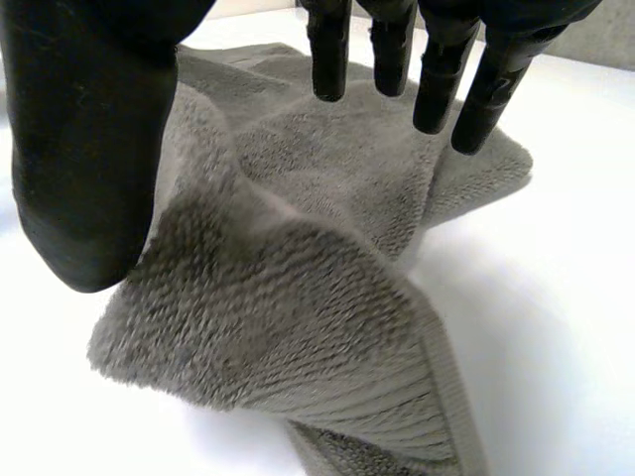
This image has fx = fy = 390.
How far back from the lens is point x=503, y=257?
about 0.284 m
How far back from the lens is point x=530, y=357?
about 0.233 m
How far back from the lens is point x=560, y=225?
about 0.313 m
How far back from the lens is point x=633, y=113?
about 0.448 m
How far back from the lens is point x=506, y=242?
about 0.295 m
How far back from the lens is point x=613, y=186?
about 0.349 m
